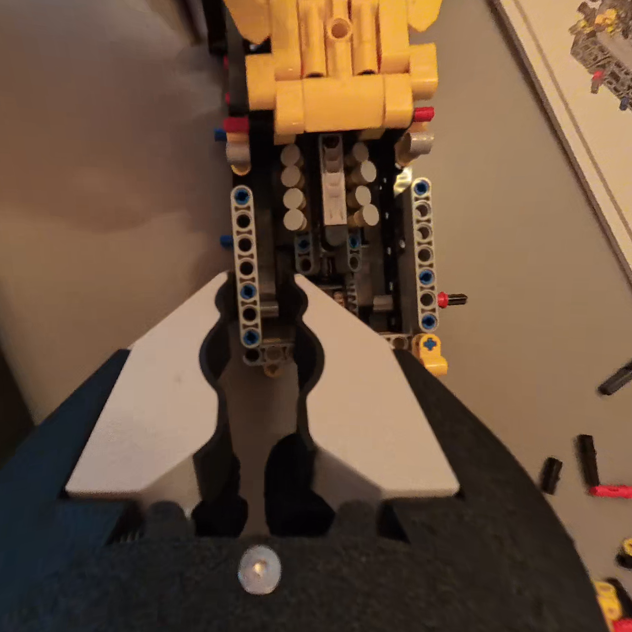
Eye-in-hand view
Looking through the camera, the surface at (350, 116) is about 11.2 centimeters away.
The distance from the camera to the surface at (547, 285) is 19.4 centimeters.
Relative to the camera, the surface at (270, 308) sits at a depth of 14.0 centimeters.
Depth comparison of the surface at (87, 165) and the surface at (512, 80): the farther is the surface at (512, 80).
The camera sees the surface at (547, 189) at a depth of 19.4 centimeters.
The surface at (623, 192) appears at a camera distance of 19.9 centimeters.
